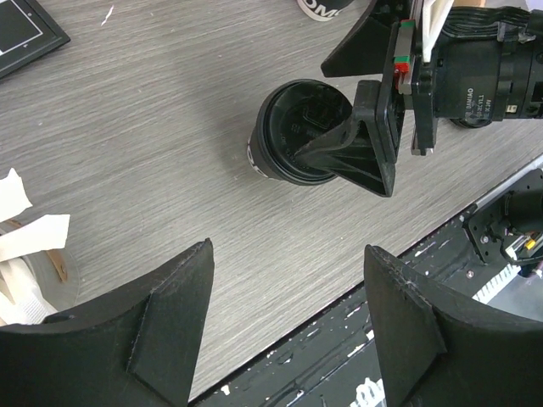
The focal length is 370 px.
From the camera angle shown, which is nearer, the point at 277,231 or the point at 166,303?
the point at 166,303

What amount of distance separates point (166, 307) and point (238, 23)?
1.308 feet

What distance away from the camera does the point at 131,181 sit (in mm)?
360

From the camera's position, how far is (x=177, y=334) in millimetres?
105

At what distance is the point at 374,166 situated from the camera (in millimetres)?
243

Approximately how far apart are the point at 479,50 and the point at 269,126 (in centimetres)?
16.5

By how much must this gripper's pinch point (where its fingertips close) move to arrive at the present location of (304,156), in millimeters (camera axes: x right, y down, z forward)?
(18, -54, 125)

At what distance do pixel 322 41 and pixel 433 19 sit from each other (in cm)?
30.1

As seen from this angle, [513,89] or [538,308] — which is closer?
[513,89]

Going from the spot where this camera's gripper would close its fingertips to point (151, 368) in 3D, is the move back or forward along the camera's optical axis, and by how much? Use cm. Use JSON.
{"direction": "back", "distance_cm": 6.3}

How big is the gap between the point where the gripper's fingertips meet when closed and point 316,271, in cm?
27.6

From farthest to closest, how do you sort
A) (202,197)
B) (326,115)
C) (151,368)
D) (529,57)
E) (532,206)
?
(532,206) → (202,197) → (326,115) → (529,57) → (151,368)

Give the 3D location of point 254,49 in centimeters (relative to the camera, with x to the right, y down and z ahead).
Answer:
(-1.9, -17.7, 42.3)

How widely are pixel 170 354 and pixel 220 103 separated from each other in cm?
33.7

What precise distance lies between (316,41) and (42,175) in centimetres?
33.6

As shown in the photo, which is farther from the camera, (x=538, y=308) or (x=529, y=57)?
(x=538, y=308)

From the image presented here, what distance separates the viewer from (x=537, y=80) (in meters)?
0.179

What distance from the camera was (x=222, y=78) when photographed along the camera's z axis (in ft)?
1.330

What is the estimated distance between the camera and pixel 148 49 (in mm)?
381

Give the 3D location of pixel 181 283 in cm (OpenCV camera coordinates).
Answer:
(-2.6, 2.3, 10.8)

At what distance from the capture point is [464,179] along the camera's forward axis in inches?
20.27

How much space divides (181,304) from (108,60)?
33.5 centimetres

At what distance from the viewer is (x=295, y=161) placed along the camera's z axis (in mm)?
309

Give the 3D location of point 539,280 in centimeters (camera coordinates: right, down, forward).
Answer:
(41.8, 12.0, 54.3)

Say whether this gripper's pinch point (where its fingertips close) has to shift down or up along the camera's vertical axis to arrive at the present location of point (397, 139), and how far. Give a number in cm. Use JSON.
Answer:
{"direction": "up", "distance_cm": 5.7}

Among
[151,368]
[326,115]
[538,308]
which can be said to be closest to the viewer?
[151,368]

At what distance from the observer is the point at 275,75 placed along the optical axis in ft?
1.406
